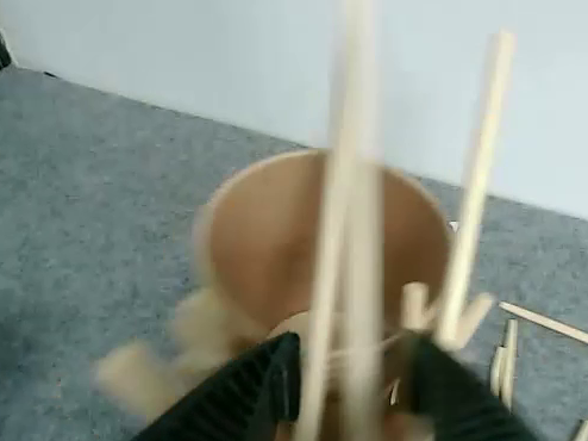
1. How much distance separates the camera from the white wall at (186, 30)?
19.2 in.
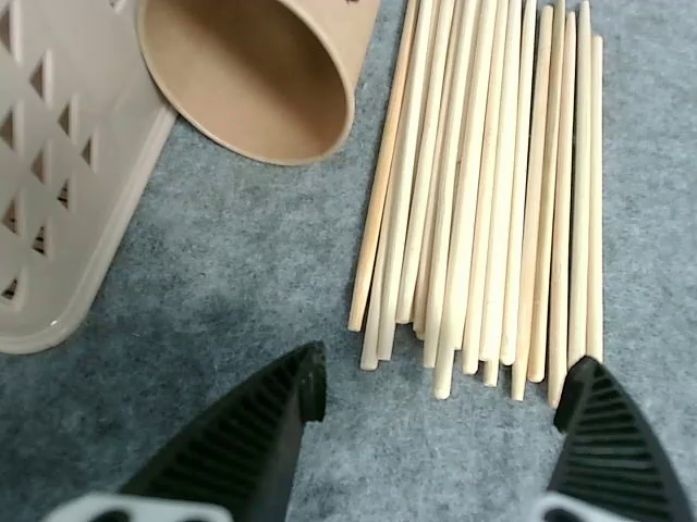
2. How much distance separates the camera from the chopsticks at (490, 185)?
7.7 in.
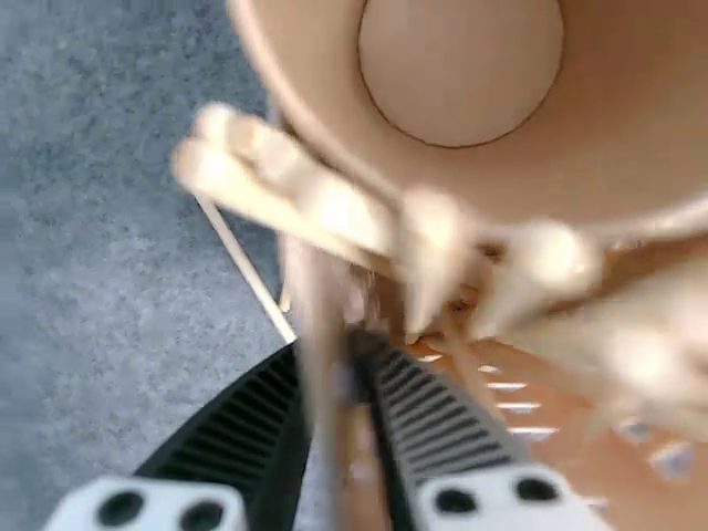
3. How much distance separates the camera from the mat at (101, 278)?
9.0 in.
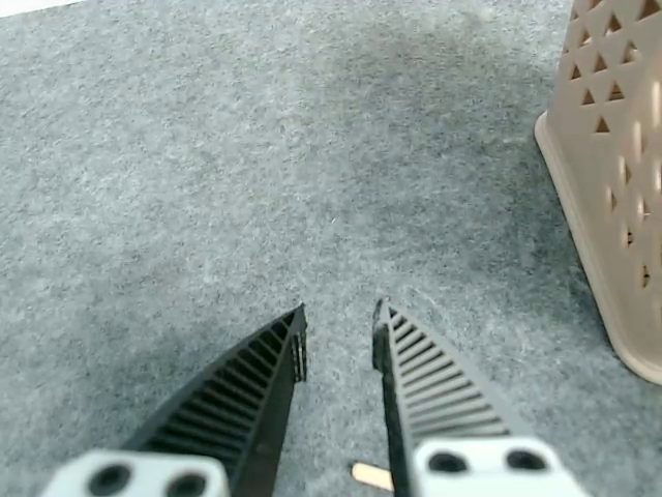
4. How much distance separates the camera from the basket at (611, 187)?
6.5 in.
